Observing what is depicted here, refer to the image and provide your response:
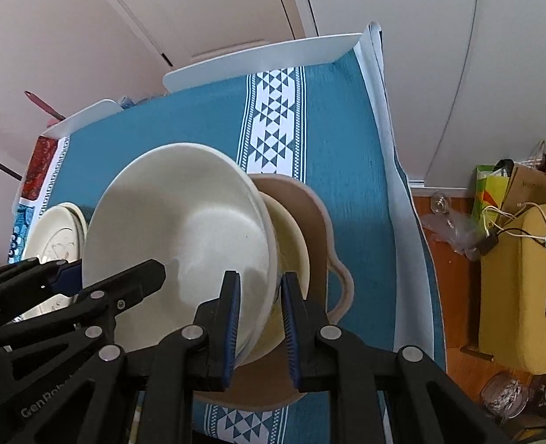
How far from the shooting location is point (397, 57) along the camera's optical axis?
40.1 cm

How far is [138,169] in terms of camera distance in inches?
5.19

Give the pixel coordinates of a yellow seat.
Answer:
[522,307]

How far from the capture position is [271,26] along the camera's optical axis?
106.1 cm

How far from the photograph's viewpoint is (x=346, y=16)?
0.343 m

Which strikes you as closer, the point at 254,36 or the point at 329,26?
the point at 329,26

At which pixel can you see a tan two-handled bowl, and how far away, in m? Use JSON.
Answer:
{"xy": [301, 211], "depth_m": 0.159}

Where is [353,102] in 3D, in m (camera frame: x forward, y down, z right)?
(0.238, -0.115, 0.080)

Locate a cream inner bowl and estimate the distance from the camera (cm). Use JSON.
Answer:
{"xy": [293, 245], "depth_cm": 14.4}

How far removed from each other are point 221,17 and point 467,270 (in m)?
1.470

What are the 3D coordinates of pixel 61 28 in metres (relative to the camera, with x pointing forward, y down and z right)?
(0.652, -0.810, -0.884)

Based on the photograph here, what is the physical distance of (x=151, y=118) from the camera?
1.053 feet

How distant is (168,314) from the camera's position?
6.05 inches

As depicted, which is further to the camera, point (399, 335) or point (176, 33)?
point (176, 33)

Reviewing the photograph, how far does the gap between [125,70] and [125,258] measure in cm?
138.3

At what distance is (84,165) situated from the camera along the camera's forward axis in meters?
0.352

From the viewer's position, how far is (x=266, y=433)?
0.548 ft

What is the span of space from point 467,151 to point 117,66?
149.3 centimetres

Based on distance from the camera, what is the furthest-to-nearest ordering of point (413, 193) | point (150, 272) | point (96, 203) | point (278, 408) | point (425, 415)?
point (413, 193)
point (96, 203)
point (150, 272)
point (278, 408)
point (425, 415)

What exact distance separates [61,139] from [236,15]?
3.366 ft
